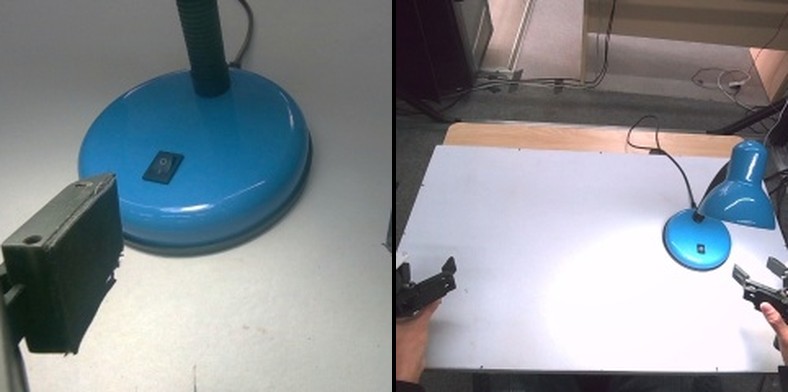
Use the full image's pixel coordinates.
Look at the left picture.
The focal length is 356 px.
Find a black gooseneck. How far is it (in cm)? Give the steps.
Location: (201, 39)
Edge pixels: (187, 50), (223, 43)
Apparent size = √((223 - 187)² + (50 - 43)²) = 37 px
Real size ≈ 2.1 cm
Depth = focal length · real size / apparent size = 356 · 2.1 / 37 = 20.2 cm
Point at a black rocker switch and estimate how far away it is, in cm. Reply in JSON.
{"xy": [164, 164], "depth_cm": 18.8}
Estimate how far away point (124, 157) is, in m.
0.197
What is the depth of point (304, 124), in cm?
20.4
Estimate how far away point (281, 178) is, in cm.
18.2
